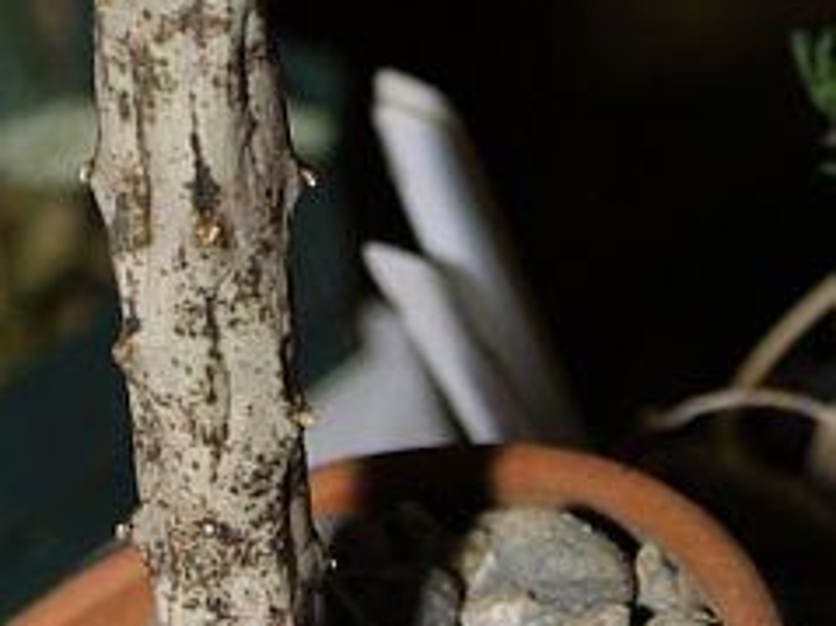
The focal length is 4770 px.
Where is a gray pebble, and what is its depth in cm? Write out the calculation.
Pixel: (547, 557)
Edges: (470, 543), (631, 575)
Size in pixels = √((631 − 470)² + (575 − 543)²) = 164 px
Physical size ≈ 1.4 cm
Distance from the camera = focal length × physical size / size in pixels = 4770 × 1.4 / 164 = 40.7 cm
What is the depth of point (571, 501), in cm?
42.7
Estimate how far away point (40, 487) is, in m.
0.576
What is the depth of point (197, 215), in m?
0.375
